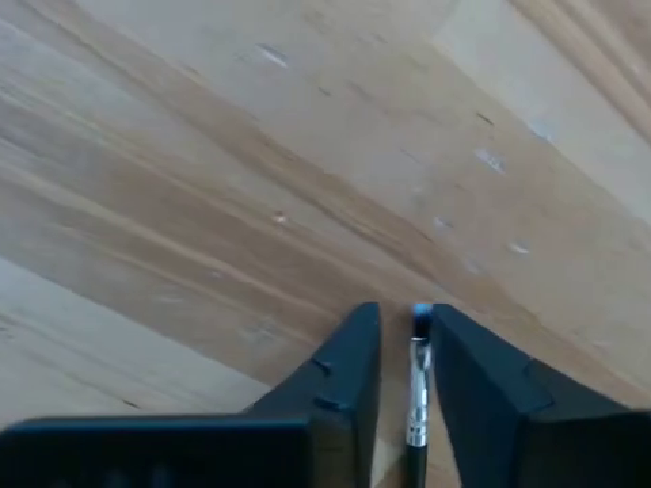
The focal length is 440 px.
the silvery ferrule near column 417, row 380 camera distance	4 inches.
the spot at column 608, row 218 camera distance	4 inches.
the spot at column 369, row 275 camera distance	4 inches.
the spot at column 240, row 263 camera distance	4 inches.
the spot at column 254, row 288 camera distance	4 inches.
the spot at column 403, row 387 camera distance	4 inches.
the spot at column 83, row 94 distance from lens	3 inches.
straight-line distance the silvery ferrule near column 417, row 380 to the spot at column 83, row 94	4 inches.
